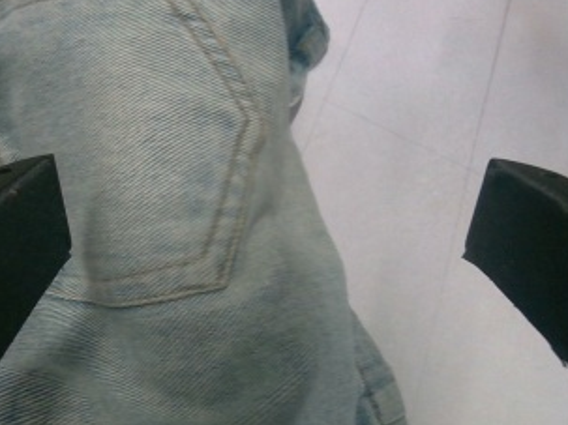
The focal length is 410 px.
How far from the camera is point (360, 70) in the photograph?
0.25 m

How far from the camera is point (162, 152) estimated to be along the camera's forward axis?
0.343 ft

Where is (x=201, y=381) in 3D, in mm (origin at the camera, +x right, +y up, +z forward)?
(-20, -41, 97)

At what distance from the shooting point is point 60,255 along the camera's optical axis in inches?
3.16

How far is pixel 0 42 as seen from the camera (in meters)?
0.11

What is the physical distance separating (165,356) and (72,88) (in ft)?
0.25

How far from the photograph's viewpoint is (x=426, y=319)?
20.8 cm

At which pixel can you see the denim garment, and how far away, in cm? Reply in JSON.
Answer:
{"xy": [124, 264], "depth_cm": 10.0}

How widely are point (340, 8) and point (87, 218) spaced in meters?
0.22

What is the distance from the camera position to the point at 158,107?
10.7cm

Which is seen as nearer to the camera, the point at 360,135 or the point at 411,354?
the point at 411,354

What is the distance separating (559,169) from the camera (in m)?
0.26

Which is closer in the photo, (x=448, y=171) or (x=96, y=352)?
(x=96, y=352)

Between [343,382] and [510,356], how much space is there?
5.14 inches

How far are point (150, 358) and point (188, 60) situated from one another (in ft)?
0.27

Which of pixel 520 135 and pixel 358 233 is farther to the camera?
pixel 520 135

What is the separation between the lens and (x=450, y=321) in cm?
21.1

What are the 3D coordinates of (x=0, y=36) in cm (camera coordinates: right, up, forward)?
(-8.6, 5.4, 11.4)
